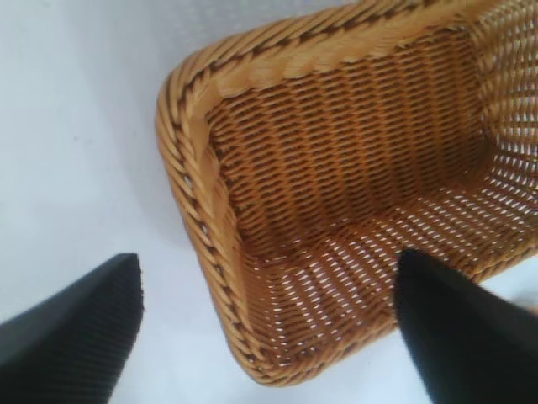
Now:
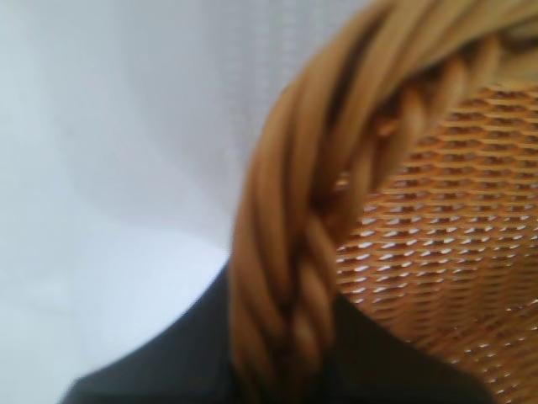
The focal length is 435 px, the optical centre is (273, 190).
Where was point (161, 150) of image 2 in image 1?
hidden
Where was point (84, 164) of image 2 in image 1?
[139, 151]
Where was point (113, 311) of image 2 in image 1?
[162, 262]
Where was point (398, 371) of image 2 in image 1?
on the gripper
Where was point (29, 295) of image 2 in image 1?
[104, 250]
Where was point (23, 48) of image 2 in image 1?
[101, 77]
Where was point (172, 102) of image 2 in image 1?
hidden
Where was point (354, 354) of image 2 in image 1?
on the gripper
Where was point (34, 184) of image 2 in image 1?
[108, 167]
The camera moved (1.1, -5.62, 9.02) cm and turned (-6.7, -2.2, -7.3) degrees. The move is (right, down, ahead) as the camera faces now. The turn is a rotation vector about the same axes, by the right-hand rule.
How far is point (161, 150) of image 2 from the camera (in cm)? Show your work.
Match in image 1: hidden, so can't triangulate
Depth by eye: about 19.0 cm
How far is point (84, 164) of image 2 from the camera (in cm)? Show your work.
Match in image 1: (139, 151)
Lens distortion: small
Without the rotation = (139, 151) rotated by (6.7, 2.2, 7.3) degrees = (164, 84)
Shift in x = 164 - 84 = 80 px
Pixels from centre = 164 - 273 = -109 px
Depth = (focal length * move right - pixels from centre * move ahead) / shift = (435 * 1.1 - (-109) * 9.02) / 80 = (478.5 - (-983.18)) / 80 = 1461.68 / 80 = 18.3 cm
